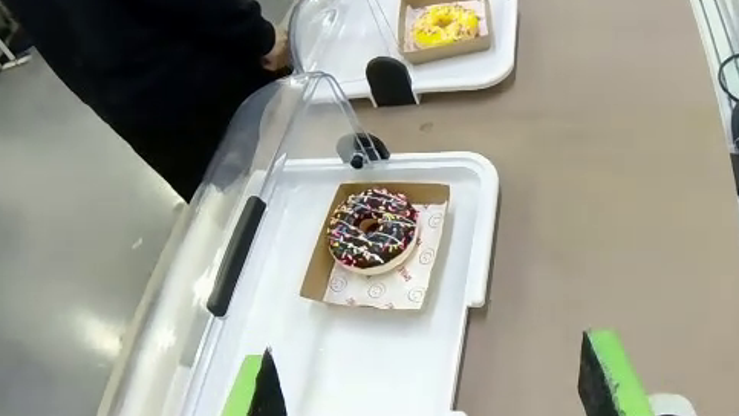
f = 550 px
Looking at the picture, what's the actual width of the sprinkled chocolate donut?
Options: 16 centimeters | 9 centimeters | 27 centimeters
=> 9 centimeters
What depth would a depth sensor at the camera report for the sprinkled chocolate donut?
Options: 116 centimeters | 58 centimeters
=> 58 centimeters
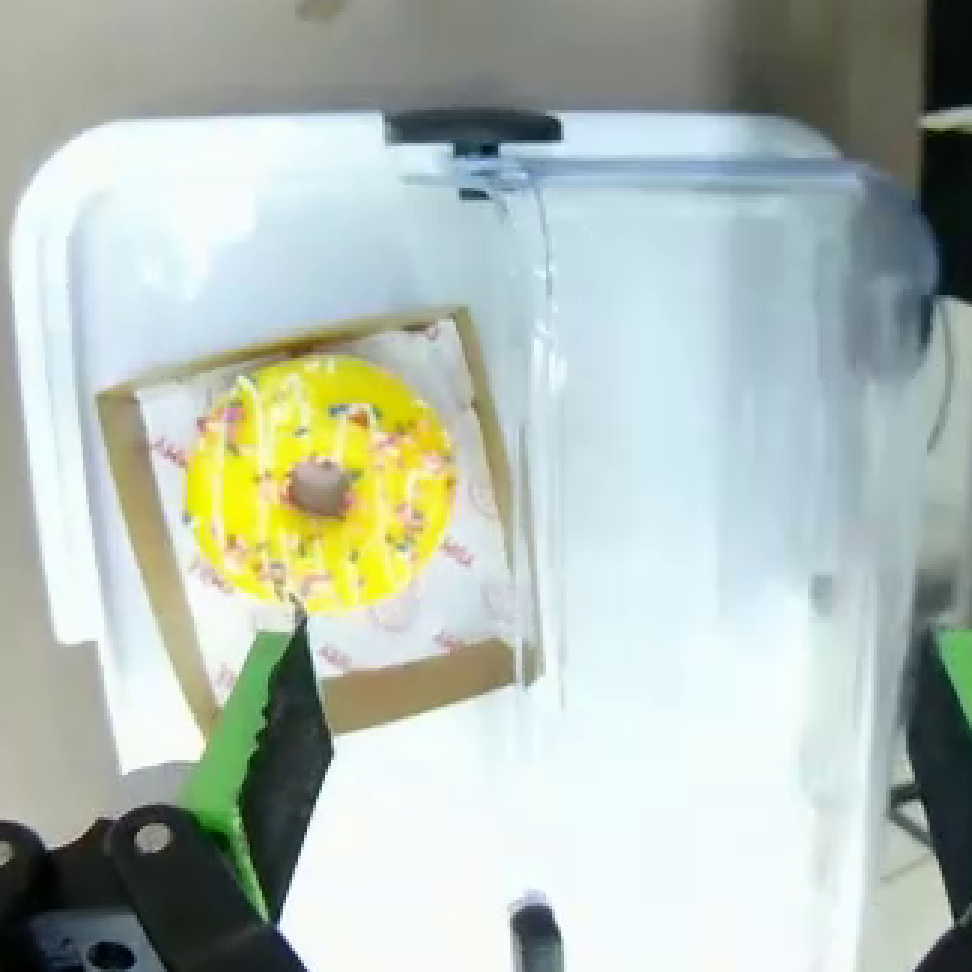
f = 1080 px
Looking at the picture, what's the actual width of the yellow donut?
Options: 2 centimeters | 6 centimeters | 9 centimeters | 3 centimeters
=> 9 centimeters
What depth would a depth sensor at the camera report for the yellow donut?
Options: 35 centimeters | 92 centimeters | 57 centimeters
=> 35 centimeters
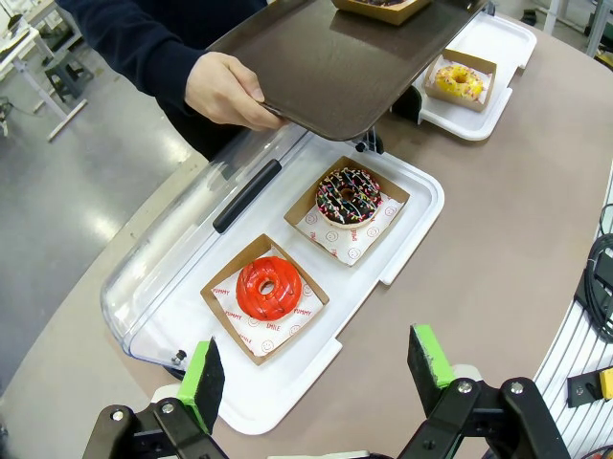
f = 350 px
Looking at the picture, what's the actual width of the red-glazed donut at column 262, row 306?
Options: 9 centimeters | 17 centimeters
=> 9 centimeters
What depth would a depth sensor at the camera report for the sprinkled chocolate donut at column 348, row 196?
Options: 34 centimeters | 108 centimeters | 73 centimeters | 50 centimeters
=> 50 centimeters
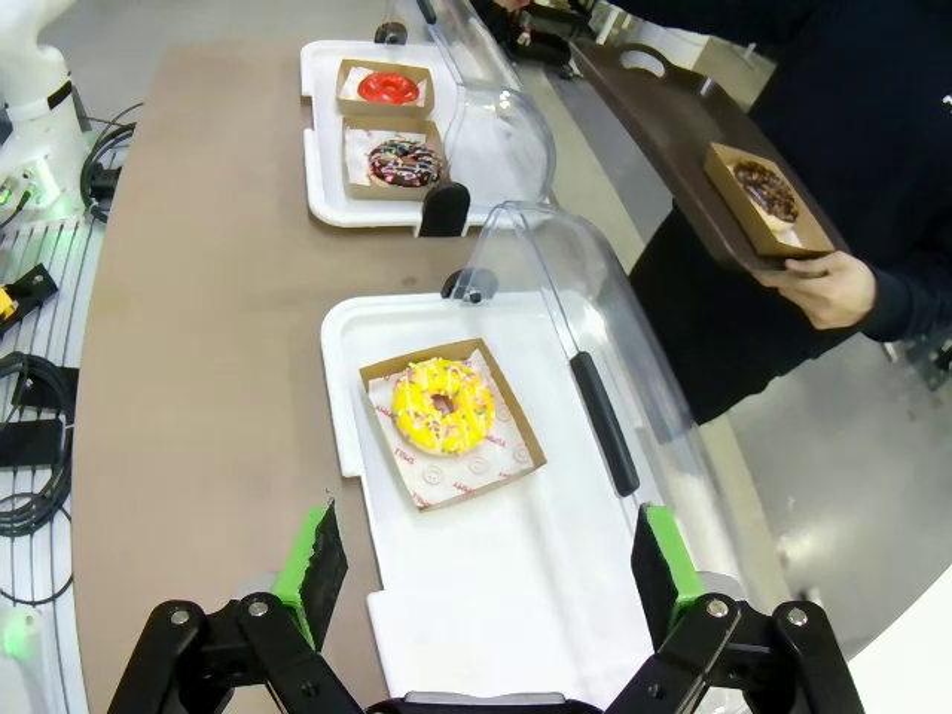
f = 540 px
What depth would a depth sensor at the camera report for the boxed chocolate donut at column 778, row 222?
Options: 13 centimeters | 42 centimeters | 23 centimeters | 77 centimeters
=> 42 centimeters
